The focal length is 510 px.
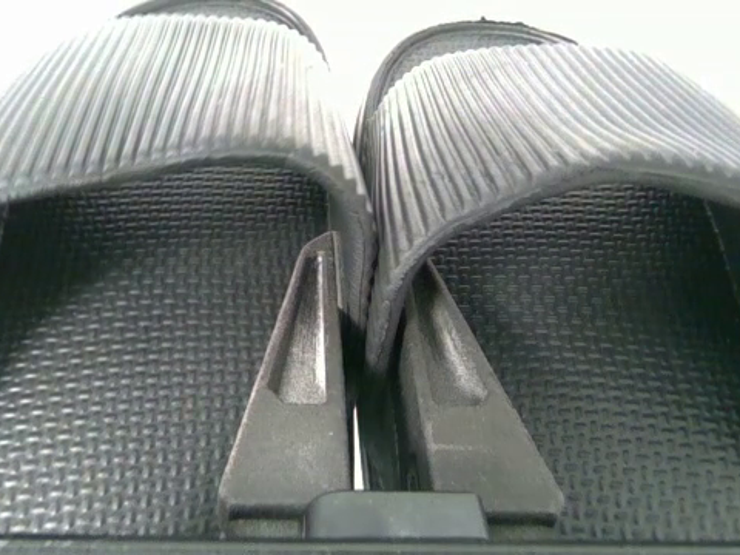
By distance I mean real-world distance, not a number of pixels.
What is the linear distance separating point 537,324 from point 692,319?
0.042m

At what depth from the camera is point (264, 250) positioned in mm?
138

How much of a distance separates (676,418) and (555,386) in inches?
1.39

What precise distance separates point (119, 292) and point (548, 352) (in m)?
0.120

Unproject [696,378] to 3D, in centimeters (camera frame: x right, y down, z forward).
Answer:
(8.8, 2.7, 14.5)

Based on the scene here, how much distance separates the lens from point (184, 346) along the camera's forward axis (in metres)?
0.131

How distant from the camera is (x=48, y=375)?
12.6cm

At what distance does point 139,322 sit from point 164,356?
0.015m

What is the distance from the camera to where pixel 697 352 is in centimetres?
14.6

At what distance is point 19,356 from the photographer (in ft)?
0.402

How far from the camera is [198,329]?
0.439 ft

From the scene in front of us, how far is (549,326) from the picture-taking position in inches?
5.57

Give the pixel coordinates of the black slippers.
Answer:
(144,170)

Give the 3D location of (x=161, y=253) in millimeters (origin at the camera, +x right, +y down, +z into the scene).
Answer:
(-61, -7, 143)

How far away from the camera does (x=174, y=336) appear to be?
133 millimetres
